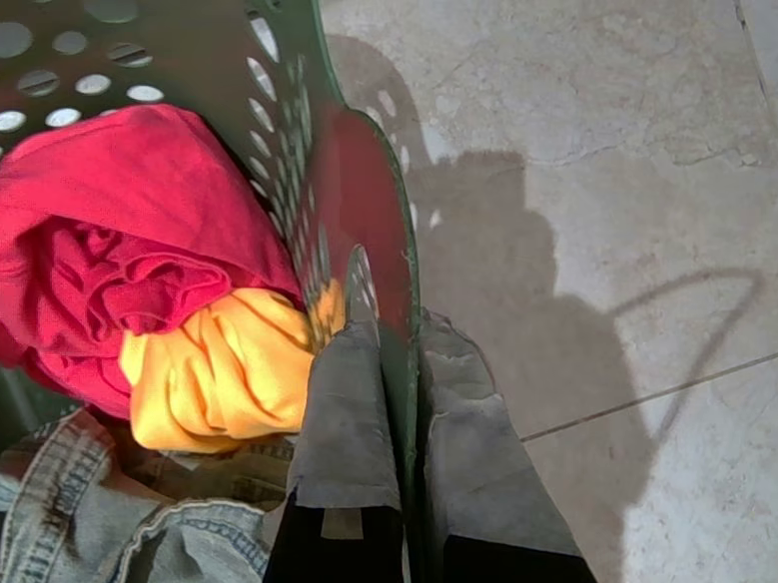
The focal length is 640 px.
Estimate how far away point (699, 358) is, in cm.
51.3
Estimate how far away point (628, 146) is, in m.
0.516
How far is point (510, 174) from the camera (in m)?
0.524
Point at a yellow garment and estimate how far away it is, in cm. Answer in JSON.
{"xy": [240, 360], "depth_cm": 28.2}
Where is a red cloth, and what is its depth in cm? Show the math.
Position in the image: (133, 263)
Edges: (34, 137), (161, 332)
Apparent size = √((161 − 34)² + (332 − 137)²) = 233 px
True size ≈ 9.2 cm
Distance = focal length × true size ÷ apparent size = 640 × 9.2 ÷ 233 = 25.3 cm
